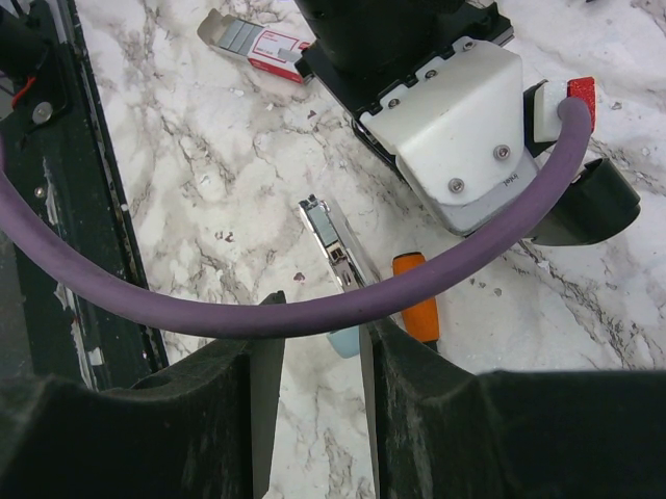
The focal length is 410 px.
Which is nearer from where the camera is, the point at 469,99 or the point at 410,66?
the point at 469,99

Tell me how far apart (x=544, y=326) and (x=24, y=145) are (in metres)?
0.578

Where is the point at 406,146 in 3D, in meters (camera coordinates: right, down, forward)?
(0.025, -0.039, 0.148)

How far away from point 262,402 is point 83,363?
357mm

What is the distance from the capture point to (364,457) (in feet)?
0.966

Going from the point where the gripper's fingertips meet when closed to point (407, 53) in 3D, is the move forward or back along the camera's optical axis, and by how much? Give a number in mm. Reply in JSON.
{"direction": "forward", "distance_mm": 39}

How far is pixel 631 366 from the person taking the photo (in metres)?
0.263

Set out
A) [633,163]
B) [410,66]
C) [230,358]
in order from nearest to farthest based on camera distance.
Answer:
[230,358] → [410,66] → [633,163]

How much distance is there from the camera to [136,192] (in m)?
0.415

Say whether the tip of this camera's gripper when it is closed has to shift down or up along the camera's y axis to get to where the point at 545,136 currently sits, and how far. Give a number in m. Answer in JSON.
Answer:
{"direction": "up", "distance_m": 0.059}

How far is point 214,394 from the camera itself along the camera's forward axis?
69mm

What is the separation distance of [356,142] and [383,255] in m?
0.105

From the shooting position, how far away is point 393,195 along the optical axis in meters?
0.336

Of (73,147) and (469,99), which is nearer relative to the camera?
(469,99)

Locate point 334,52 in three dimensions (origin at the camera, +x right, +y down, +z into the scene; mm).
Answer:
(-1, -96, 194)

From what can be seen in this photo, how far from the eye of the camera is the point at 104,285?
3.27 inches

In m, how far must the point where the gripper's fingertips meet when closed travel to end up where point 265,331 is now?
0.069

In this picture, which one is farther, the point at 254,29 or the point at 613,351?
the point at 254,29

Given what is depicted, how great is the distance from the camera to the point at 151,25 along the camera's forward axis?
0.470m

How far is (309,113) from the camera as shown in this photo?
0.379 meters

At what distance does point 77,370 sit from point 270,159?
26.9 centimetres

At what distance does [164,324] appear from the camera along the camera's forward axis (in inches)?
3.20

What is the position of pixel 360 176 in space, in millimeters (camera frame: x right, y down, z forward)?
(21, -65, 349)

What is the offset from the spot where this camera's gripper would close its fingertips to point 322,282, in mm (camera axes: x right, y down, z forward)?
(-6, 5, 186)

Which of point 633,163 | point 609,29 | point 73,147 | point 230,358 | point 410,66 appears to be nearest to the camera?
point 230,358

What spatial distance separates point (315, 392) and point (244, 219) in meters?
0.163

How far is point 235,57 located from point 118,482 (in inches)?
17.32
